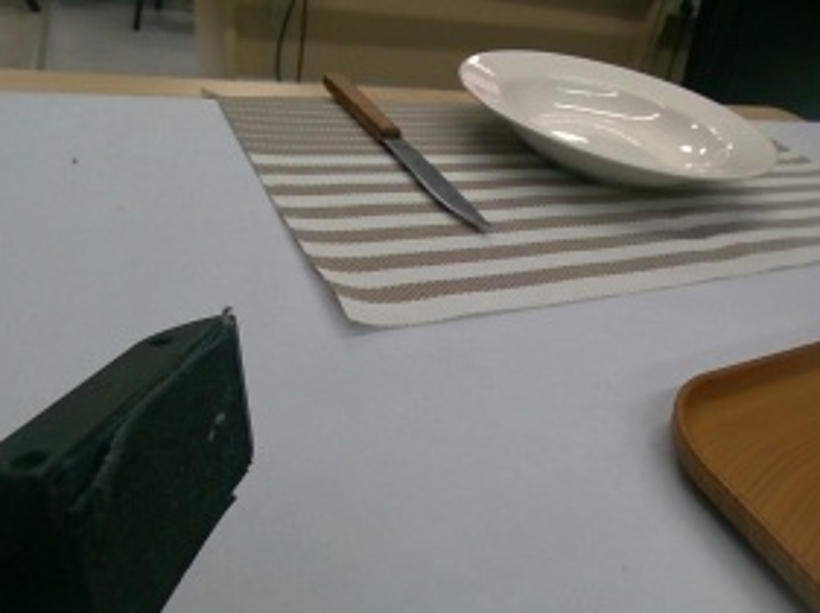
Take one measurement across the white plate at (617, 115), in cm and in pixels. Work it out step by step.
Physical size ≈ 19.3 cm
Opposite edges: (459, 77), (766, 169)
Size in the image = sqrt((766 - 459)^2 + (169 - 77)^2) = 320 px
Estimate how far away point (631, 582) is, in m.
0.165
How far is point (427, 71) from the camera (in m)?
1.651
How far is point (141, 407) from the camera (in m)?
0.065
